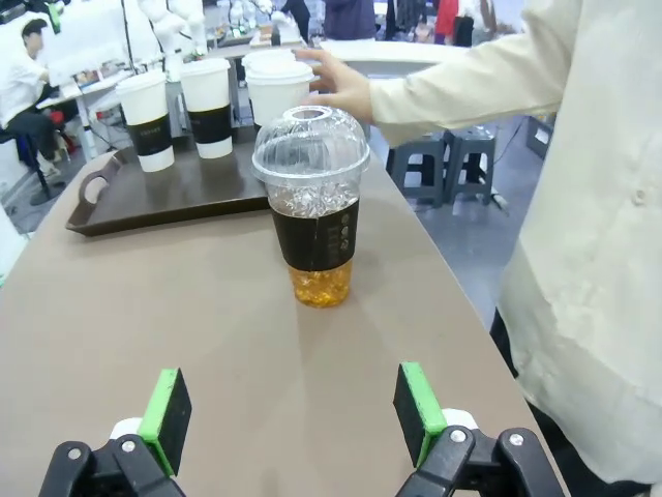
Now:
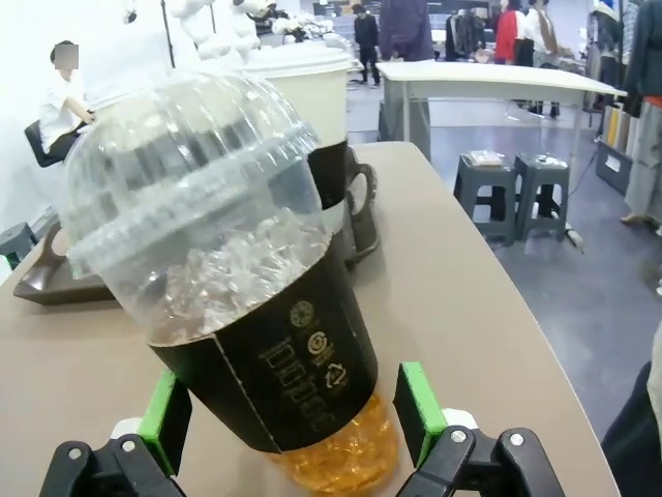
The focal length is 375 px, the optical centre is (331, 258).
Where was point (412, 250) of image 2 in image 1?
hidden
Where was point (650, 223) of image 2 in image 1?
hidden
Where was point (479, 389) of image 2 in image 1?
[388, 255]
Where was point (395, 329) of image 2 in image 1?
hidden
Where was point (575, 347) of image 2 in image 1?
[497, 294]
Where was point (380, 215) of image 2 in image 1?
hidden
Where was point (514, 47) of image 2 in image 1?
[454, 23]
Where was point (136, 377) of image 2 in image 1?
[186, 264]
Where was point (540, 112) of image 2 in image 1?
hidden
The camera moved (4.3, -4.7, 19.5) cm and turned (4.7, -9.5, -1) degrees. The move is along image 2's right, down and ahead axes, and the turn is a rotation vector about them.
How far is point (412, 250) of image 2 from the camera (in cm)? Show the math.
Same point in image 1: hidden, so can't triangulate
Depth ≈ 33.1 cm
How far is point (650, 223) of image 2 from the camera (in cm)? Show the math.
Same point in image 1: hidden, so can't triangulate
Depth ≈ 181.3 cm
